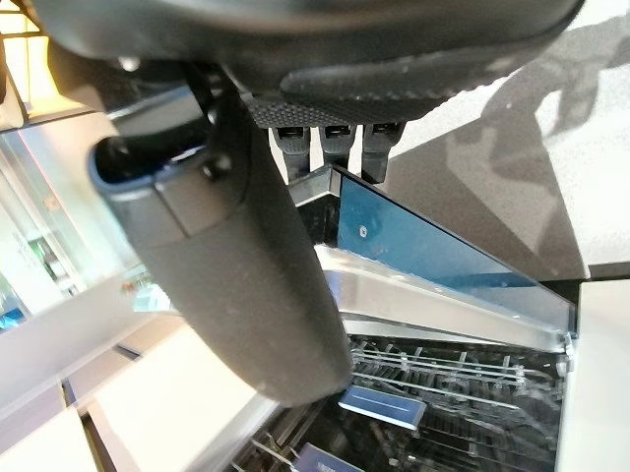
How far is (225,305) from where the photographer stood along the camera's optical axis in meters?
0.066

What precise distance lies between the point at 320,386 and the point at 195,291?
0.051 meters

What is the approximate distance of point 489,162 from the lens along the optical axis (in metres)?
0.631

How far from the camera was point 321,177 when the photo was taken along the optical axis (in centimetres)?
15.3

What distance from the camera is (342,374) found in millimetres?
93

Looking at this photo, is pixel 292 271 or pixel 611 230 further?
pixel 611 230

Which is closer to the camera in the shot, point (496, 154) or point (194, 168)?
point (194, 168)

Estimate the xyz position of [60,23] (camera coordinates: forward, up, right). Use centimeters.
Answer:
(4.1, 3.1, -3.5)

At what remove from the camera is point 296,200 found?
0.487 feet

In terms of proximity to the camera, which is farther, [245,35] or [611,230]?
[611,230]

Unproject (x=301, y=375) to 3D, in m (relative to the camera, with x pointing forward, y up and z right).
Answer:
(0.085, -0.037, -0.004)

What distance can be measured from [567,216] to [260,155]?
0.741 metres

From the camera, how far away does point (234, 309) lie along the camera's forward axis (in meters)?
0.067

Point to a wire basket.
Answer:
(444,379)

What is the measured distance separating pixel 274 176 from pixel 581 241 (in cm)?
76.2

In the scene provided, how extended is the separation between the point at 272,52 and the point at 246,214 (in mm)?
27

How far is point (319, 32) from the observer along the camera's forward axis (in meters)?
0.042

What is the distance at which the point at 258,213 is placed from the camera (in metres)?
0.058
